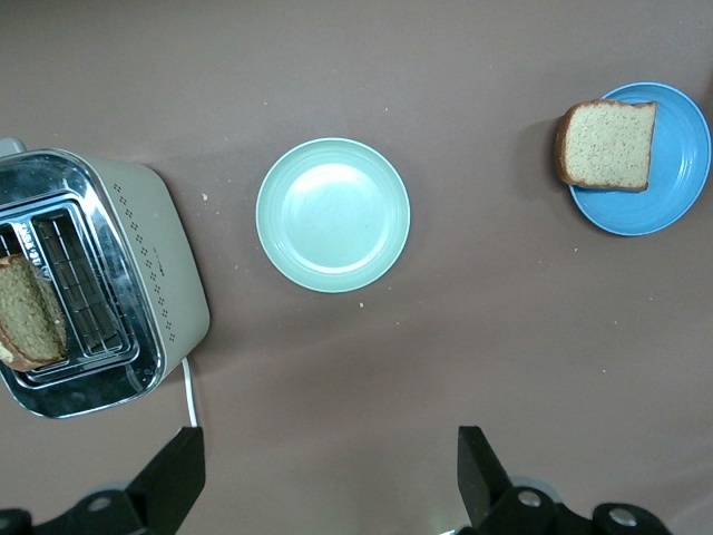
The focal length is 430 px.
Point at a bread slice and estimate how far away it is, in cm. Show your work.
Position in the image: (603, 145)
Edge pixels: (601, 187), (607, 99)
Size in the image = √((607 − 601)² + (187 − 99)²) = 88 px
True size ≈ 10.9 cm
Distance from the camera = focal length × true size / size in the image = 430 × 10.9 / 88 = 53.3 cm
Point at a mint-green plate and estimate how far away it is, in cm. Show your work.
Position in the image: (332, 212)
Edge pixels: (333, 138), (333, 292)
Size in the image = 292 − 138 = 154 px
True size ≈ 19.9 cm
Distance from the camera = focal length × true size / size in the image = 430 × 19.9 / 154 = 55.6 cm
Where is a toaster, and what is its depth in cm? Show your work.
Position in the image: (97, 225)
Edge pixels: (104, 159), (104, 408)
Size in the image = 408 − 159 = 249 px
True size ≈ 24.5 cm
Distance from the camera = focal length × true size / size in the image = 430 × 24.5 / 249 = 42.3 cm
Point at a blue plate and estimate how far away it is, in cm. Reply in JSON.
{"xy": [682, 136], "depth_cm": 58.2}
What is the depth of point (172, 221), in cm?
53.0
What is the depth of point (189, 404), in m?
0.61
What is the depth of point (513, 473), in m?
0.66
